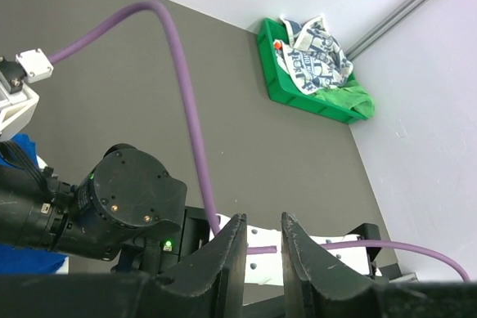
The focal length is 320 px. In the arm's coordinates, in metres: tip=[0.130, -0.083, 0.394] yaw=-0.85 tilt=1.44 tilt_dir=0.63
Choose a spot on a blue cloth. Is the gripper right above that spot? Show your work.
Blue cloth: pixel (12, 260)
Where the gripper would land: (91, 314)
Gap right in the picture ≈ -0.102 m
Gap up in the picture ≈ 0.038 m
Picture right, in the arm's axes = (cos(yaw), sin(yaw)) = (cos(-0.85), sin(-0.85)) = (0.660, -0.751)
Picture up, in the arm's axes = (-sin(yaw), cos(yaw)) = (0.751, 0.660)
Move = gap right × picture right + gap up × picture up = -0.102 × (0.660, -0.751) + 0.038 × (0.751, 0.660) = (-0.039, 0.102) m
Goal = tip + move = (0.130, -0.083) + (-0.039, 0.102) = (0.091, 0.019) m
Distance to move = √((-0.039)² + 0.102²) = 0.109 m
Lined up (within 0.02 m)? 0.109 ≥ 0.02, so no
